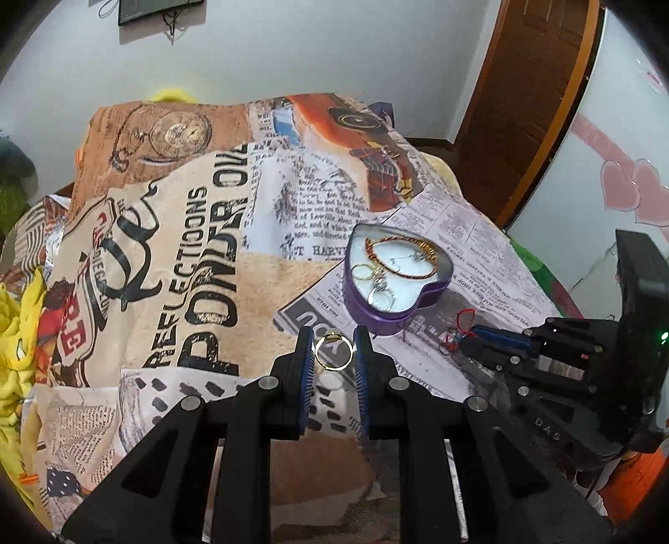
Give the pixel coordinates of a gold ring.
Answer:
(318, 356)

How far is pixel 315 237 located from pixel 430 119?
1988 millimetres

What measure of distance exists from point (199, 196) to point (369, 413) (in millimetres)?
265

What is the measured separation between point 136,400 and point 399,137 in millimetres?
643

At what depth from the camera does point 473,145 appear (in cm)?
168.3

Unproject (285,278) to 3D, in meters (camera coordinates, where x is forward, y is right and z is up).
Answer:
(0.221, -0.043, -0.008)

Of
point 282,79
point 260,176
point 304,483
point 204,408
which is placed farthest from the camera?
point 282,79

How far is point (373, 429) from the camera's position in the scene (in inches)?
2.62

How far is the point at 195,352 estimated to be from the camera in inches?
5.21

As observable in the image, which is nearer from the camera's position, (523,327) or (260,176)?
(523,327)

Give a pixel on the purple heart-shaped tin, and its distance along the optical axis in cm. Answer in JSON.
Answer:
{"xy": [397, 312], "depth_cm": 18.0}

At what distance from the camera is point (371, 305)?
18.3cm

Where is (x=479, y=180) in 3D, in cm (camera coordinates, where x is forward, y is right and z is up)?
(170.4, 113.4, 70.5)

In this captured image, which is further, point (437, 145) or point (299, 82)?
point (437, 145)

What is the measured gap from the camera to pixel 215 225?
0.234 meters

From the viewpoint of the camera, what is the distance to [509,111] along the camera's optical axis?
125.4 centimetres

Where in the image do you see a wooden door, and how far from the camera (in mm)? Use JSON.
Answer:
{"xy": [523, 105], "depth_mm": 1130}

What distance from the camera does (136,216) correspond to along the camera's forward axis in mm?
209

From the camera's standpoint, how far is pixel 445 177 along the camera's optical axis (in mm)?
480

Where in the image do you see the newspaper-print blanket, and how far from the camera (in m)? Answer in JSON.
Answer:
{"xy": [188, 251], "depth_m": 0.209}

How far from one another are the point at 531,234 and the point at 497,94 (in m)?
1.184
